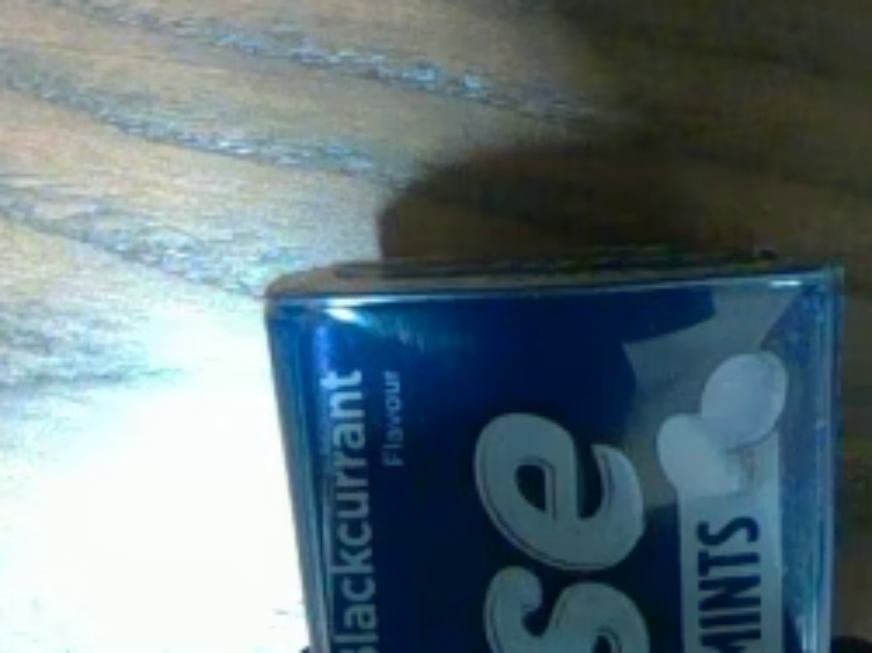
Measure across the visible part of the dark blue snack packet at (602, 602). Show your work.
Real size ≈ 3.5 cm
Endpoints: (310, 602), (828, 602)
Size in the image = 828 - 310 = 518 px
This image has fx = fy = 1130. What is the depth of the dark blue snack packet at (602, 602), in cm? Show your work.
Depth = focal length · real size / size in the image = 1130 · 3.5 / 518 = 7.6 cm
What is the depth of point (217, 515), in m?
0.103
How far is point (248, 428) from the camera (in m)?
0.102
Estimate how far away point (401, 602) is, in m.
0.075
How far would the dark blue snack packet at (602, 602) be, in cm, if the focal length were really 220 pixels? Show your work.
Depth = focal length · real size / size in the image = 220 · 3.5 / 518 = 1.5 cm
